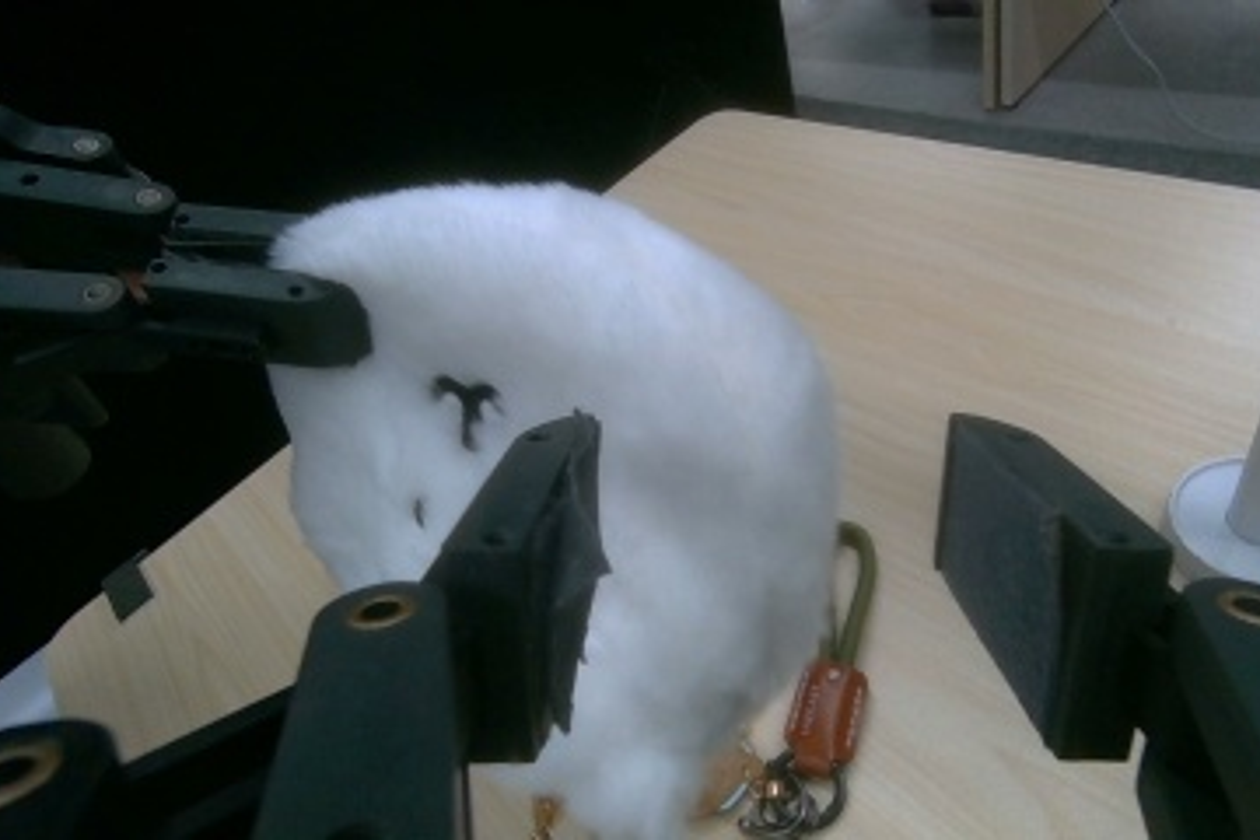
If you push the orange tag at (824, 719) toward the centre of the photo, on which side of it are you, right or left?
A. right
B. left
A
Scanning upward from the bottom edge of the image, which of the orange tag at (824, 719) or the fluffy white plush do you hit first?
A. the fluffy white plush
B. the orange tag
B
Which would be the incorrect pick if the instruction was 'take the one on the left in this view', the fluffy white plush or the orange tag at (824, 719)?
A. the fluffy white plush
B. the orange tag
B
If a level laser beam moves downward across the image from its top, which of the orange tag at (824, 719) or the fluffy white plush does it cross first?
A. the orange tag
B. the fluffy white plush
B
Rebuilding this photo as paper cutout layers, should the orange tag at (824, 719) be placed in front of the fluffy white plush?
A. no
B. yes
A
